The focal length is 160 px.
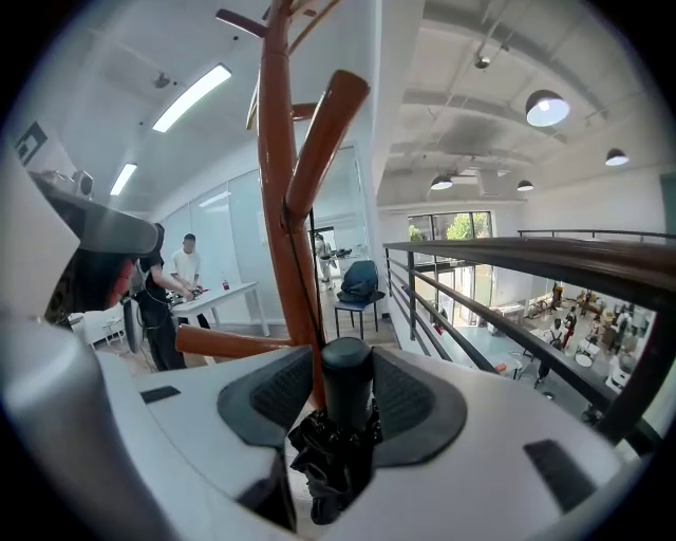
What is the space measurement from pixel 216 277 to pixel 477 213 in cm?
808.3

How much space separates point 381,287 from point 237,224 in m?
2.366

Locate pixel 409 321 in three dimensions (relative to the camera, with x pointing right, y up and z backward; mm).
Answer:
(711, -541, -1530)

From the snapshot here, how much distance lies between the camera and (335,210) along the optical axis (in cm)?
242.6

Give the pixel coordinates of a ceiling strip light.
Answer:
(192, 97)

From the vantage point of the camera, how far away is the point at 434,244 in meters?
0.747

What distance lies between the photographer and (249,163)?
199.9 cm

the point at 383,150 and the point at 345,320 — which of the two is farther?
the point at 345,320

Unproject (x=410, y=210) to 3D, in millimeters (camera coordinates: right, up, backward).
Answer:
(2240, 1880, -4707)

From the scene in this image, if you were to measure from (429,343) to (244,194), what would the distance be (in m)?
2.968

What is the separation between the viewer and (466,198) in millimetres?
4157

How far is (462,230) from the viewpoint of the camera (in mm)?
4949

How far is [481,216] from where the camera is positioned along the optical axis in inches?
186.41

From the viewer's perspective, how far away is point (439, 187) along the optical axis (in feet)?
10.643

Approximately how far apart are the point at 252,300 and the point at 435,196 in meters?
5.623

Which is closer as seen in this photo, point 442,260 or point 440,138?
point 440,138

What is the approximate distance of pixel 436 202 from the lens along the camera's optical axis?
14.296 ft

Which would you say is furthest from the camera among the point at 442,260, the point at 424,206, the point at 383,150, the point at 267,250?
the point at 442,260
